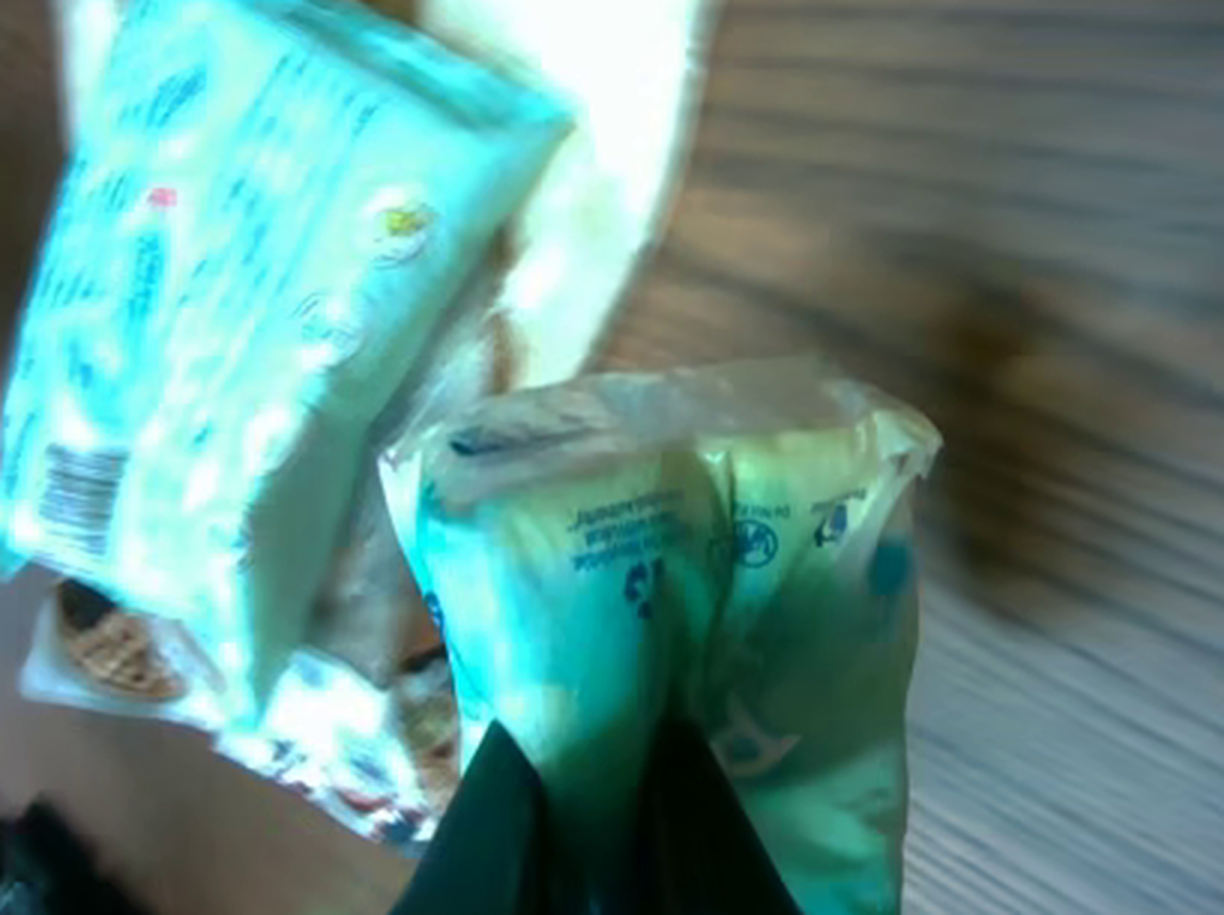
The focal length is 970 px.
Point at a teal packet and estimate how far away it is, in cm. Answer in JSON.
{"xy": [309, 159], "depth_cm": 14.2}
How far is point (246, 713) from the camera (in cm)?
17.2
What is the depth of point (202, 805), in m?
0.34
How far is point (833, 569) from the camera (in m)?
0.10
